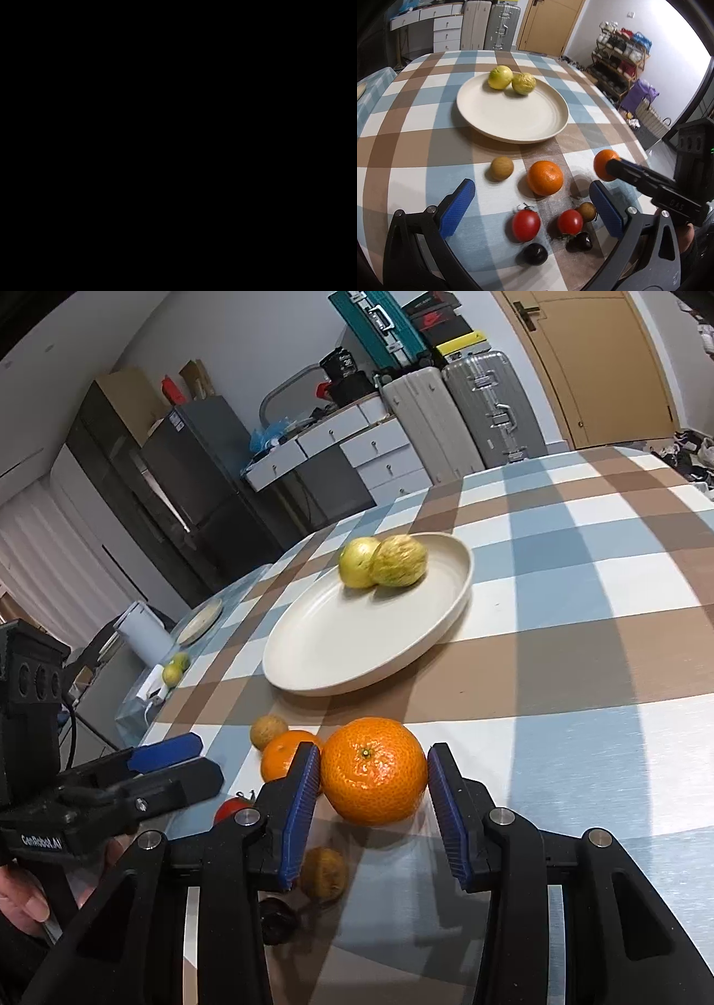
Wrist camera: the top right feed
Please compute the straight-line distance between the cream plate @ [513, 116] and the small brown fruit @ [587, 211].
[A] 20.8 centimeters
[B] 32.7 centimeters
[A] 20.8 centimeters
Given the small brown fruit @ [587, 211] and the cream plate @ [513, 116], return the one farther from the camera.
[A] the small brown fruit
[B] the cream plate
[B] the cream plate
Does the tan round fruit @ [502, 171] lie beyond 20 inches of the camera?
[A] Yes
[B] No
[B] No
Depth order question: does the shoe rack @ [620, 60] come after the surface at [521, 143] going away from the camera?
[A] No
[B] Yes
[B] Yes
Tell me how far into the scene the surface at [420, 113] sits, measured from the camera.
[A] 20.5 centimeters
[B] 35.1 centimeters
[A] 20.5 centimeters
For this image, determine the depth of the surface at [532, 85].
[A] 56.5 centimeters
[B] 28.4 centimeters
[B] 28.4 centimeters
